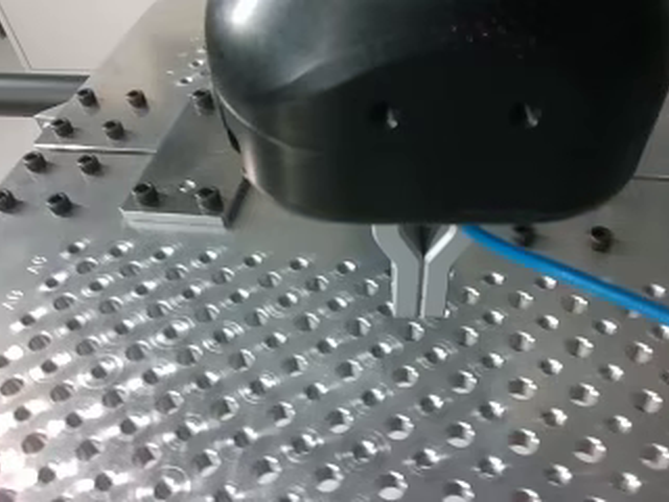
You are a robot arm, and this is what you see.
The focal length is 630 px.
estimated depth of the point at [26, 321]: 10.2 inches.
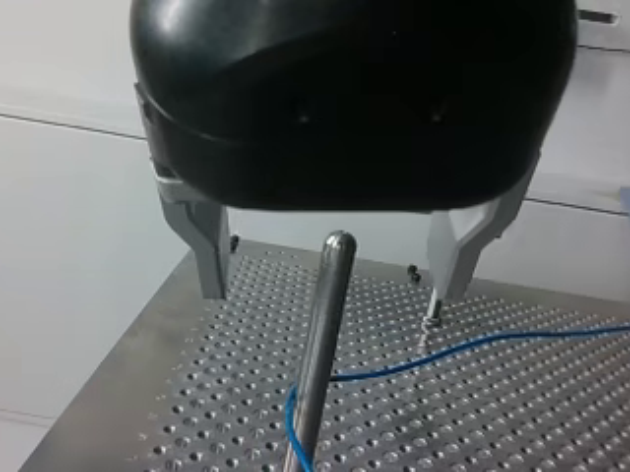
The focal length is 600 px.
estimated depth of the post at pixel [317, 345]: 8.5 inches.
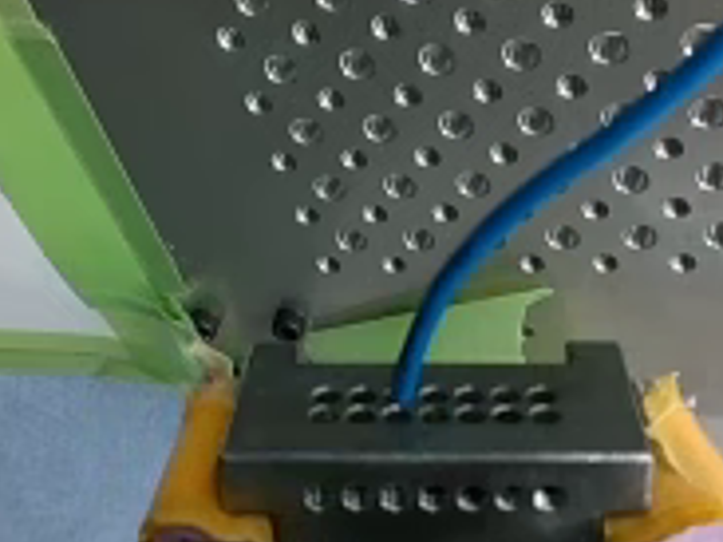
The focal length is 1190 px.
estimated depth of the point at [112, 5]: 11.6 inches.
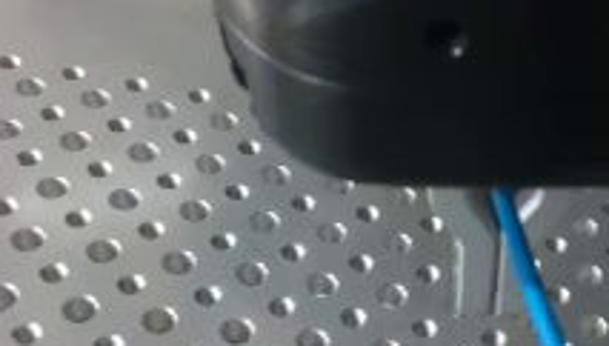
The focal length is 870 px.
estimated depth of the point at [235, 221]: 10.2 inches.
